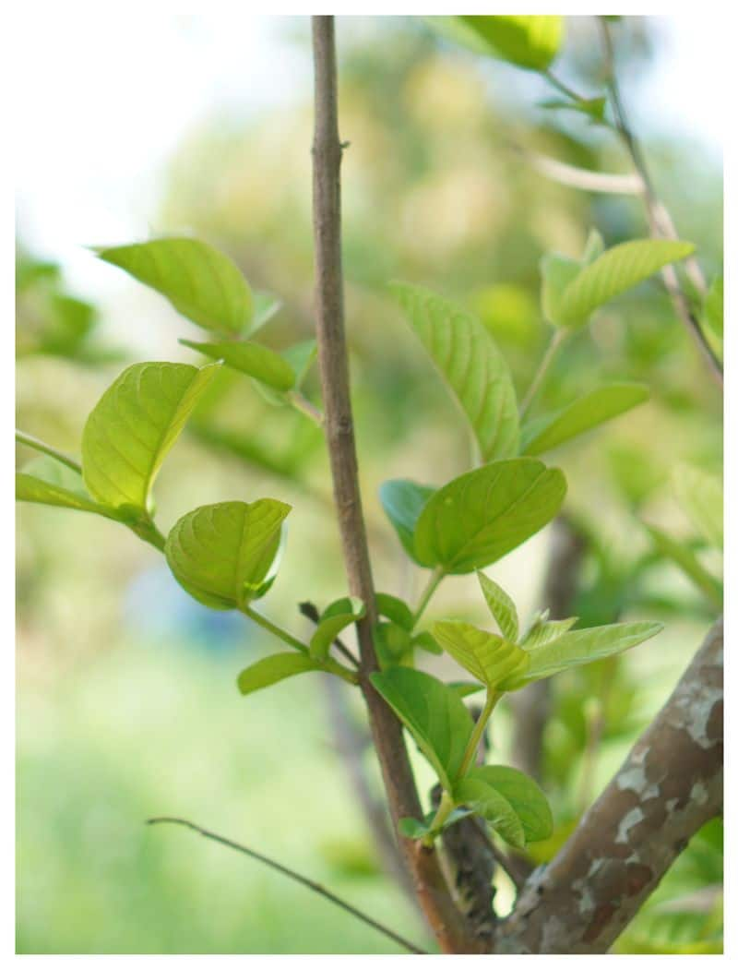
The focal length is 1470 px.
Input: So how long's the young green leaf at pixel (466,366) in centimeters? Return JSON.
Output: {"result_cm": 8}
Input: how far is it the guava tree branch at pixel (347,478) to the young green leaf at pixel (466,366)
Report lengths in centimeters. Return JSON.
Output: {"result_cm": 9}
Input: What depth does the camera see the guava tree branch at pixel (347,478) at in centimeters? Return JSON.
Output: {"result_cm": 58}
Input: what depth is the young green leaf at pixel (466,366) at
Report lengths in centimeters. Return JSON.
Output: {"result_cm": 63}
